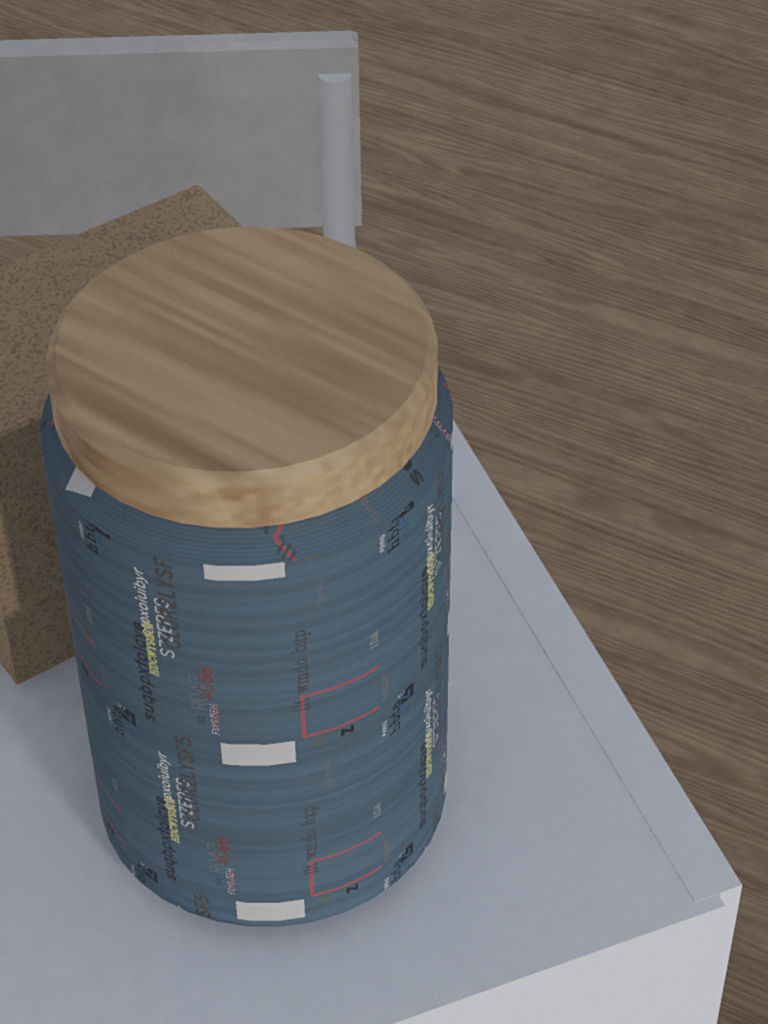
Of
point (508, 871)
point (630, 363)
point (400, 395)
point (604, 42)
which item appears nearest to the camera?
point (400, 395)

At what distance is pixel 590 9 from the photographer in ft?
11.073

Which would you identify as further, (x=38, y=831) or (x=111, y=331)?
(x=38, y=831)

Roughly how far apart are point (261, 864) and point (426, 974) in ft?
0.159

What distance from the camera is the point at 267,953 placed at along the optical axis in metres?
0.508

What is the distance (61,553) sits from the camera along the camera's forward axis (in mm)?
456

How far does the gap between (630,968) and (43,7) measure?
3060 mm

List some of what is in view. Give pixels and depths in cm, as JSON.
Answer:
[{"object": "jar", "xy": [256, 567], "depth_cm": 42.1}]

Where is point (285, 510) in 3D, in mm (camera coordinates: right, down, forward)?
(-19, 0, 416)

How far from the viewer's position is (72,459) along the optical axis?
0.430 meters

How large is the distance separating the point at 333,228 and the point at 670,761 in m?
0.755

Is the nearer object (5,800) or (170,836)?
(170,836)

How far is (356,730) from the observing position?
0.465 metres

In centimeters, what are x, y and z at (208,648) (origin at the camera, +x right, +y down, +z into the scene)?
(-3.5, 2.7, 43.8)

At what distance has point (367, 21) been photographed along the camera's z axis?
3.356 m

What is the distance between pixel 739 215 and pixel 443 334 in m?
0.477

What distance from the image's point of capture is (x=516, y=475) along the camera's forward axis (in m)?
2.659

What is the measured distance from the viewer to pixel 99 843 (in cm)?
53.1
